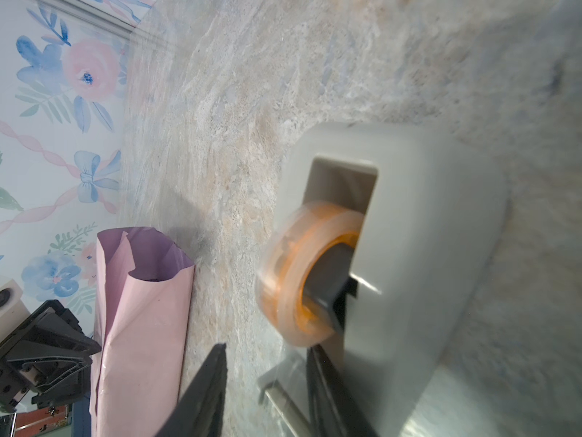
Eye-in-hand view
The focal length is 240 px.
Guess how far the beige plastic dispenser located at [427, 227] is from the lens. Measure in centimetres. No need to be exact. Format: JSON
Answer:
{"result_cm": 6}
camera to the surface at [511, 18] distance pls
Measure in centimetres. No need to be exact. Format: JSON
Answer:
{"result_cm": 9}
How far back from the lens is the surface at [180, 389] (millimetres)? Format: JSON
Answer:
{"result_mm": 276}
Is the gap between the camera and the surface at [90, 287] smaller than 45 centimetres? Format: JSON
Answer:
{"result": false}
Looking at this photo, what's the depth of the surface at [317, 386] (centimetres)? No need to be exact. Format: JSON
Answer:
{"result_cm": 8}
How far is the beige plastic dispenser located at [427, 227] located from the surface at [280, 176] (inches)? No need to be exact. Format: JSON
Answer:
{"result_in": 5}
